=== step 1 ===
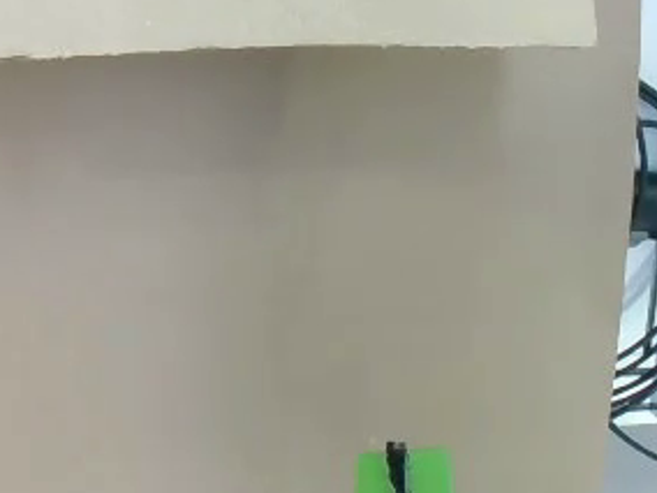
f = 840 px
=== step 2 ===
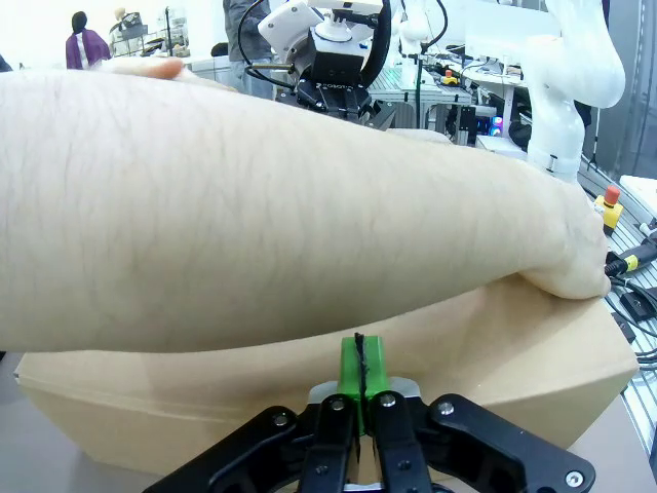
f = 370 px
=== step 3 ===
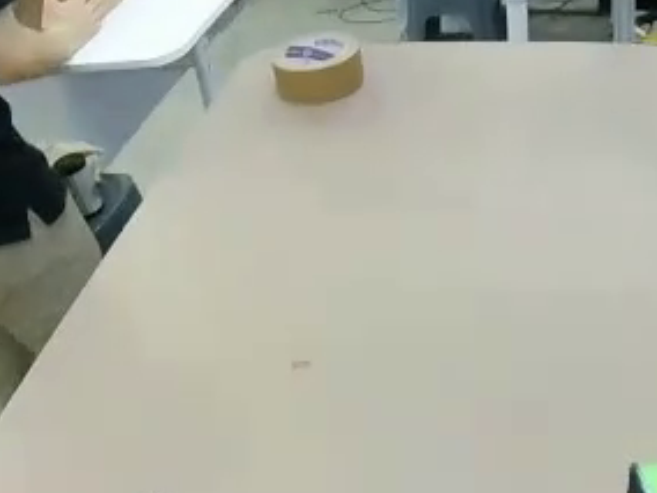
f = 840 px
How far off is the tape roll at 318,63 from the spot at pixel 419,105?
127 mm

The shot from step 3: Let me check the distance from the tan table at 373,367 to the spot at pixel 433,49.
555 mm

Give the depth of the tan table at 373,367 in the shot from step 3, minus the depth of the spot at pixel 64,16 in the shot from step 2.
-2767 mm

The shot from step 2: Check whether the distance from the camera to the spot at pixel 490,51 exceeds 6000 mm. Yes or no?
No

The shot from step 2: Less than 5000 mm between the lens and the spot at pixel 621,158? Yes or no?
Yes

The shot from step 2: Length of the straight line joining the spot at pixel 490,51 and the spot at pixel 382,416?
3040 mm

